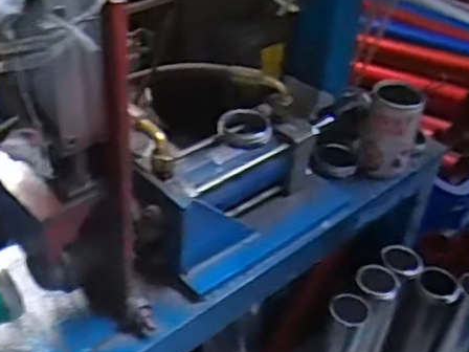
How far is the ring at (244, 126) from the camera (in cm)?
70.1
